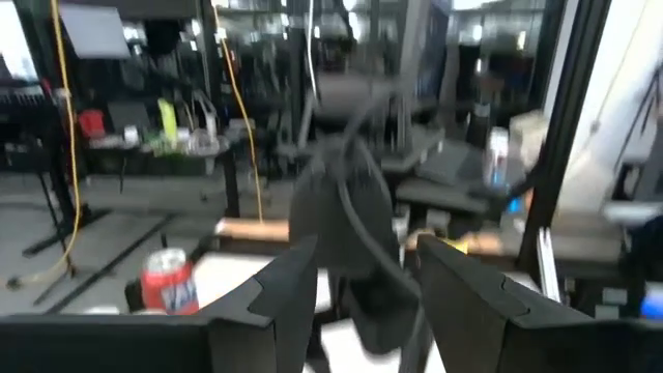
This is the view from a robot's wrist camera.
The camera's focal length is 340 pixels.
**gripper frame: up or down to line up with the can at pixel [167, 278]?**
Down

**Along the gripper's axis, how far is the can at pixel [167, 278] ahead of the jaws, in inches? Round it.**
10 inches

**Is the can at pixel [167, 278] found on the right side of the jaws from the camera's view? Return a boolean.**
False

